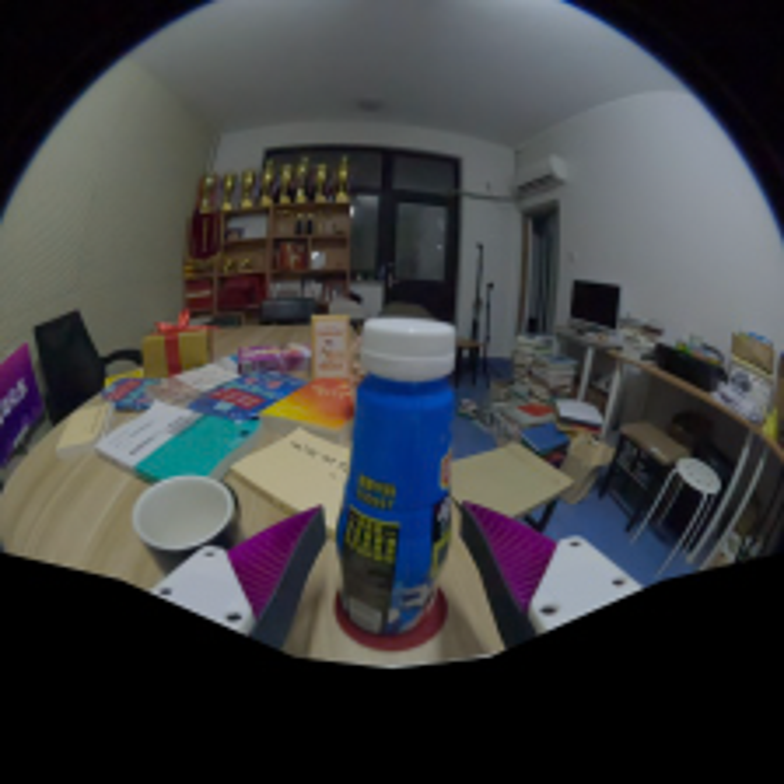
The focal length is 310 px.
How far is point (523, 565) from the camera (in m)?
0.085
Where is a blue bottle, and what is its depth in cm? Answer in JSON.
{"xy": [397, 516], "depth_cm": 12.2}
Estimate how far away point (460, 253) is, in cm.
334.8
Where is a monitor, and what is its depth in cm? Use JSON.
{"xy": [596, 306], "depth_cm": 201.5}
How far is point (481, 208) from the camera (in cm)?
317.5
